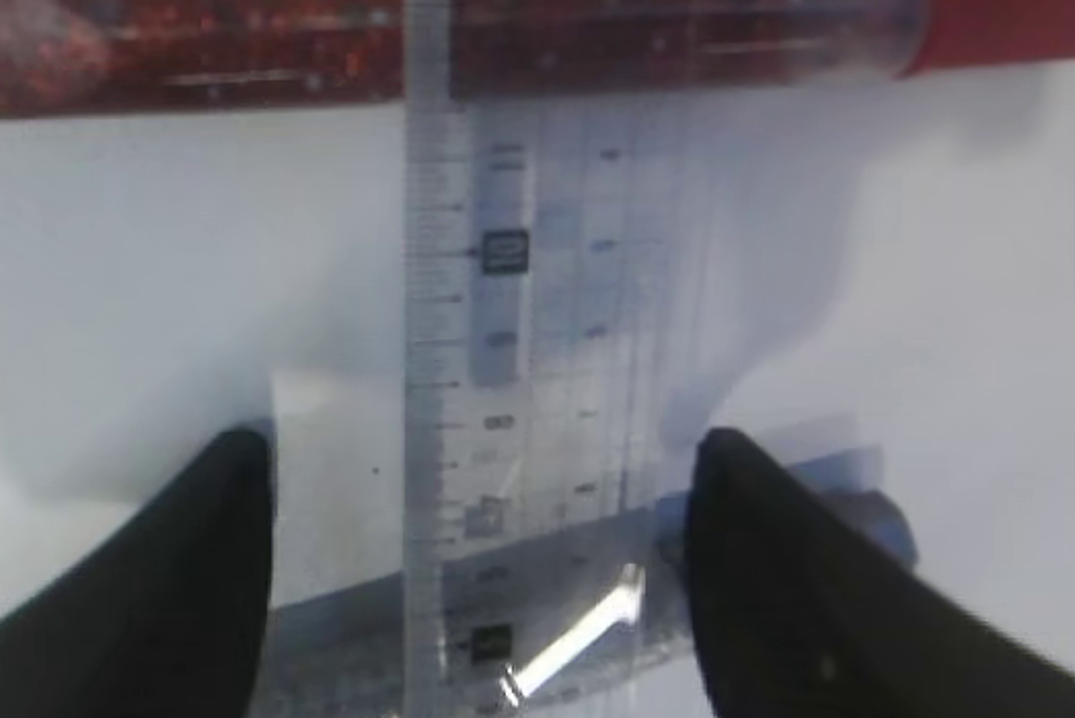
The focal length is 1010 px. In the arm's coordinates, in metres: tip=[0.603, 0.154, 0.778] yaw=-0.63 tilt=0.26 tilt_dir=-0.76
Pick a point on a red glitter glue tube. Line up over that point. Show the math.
Red glitter glue tube: at (218, 29)
Spot straight below the gripper: (465, 461)
Gap right in the picture ≈ -0.025 m
Gap up in the picture ≈ 0.057 m
Picture right, in the arm's axes = (cos(yaw), sin(yaw)) = (cos(-0.63), sin(-0.63)) = (0.808, -0.589)
Picture up, in the arm's axes = (-sin(yaw), cos(yaw)) = (0.589, 0.808)
Move = gap right × picture right + gap up × picture up = -0.025 × (0.808, -0.589) + 0.057 × (0.589, 0.808) = (0.013, 0.061) m
New position = tip + move = (0.603, 0.154) + (0.013, 0.061) = (0.616, 0.215) m
Distance to move = √(0.013² + 0.061²) = 0.062 m
Lined up to begin with (within 0.02 m)? 0.062 ≥ 0.02, so no
